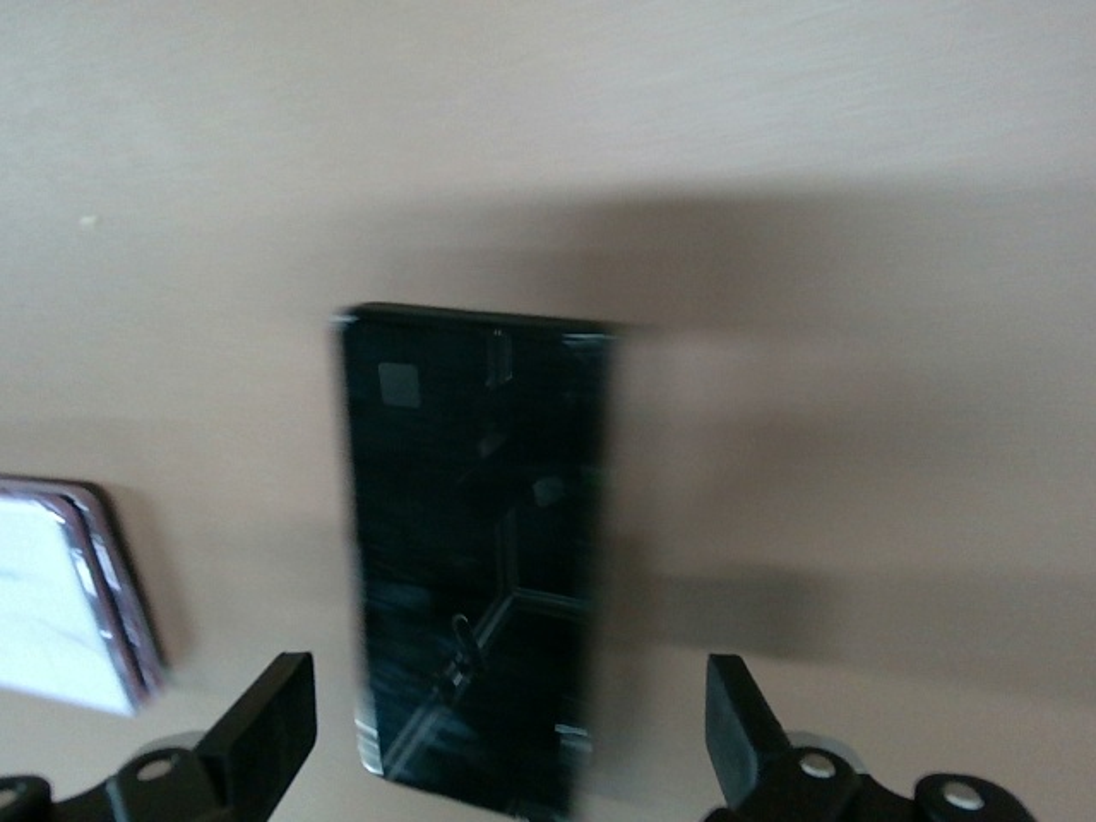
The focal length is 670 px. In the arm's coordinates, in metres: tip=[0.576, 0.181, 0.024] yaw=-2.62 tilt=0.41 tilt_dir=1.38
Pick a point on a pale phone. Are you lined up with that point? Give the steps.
Pale phone: pixel (60, 600)
Going straight down, the gripper lands at: (523, 642)
Error right in the picture ≈ -0.171 m
Error up in the picture ≈ -0.022 m, ignoring height (the point only appears above the landing spot because of the viewpoint)
Picture right, in the arm's axes = (cos(yaw), sin(yaw)) = (cos(-2.62), sin(-2.62)) = (-0.867, -0.498)
Picture up, in the arm's axes = (-sin(yaw), cos(yaw)) = (0.498, -0.867)
Move = error right × picture right + error up × picture up = -0.171 × (-0.867, -0.498) + (-0.022) × (0.498, -0.867) = (0.137, 0.104) m
Target = tip + move = (0.576, 0.181) + (0.137, 0.104) = (0.713, 0.285) m
Length of the move = √(0.137² + 0.104²) = 0.172 m
Lined up (within 0.02 m)? 0.172 ≥ 0.02, so no
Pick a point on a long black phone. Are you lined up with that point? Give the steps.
Long black phone: pixel (476, 555)
Going straight down, the gripper lands at: (523, 642)
Error right in the picture ≈ -0.011 m
Error up in the picture ≈ 0.026 m
Picture right, in the arm's axes = (cos(yaw), sin(yaw)) = (cos(-2.62), sin(-2.62)) = (-0.867, -0.498)
Picture up, in the arm's axes = (-sin(yaw), cos(yaw)) = (0.498, -0.867)
Move = error right × picture right + error up × picture up = -0.011 × (-0.867, -0.498) + 0.026 × (0.498, -0.867) = (0.022, -0.017) m
Target = tip + move = (0.576, 0.181) + (0.022, -0.017) = (0.598, 0.164) m
Length of the move = √(0.022² + (-0.017)²) = 0.028 m
Lined up (within 0.02 m)? 0.028 ≥ 0.02, so no
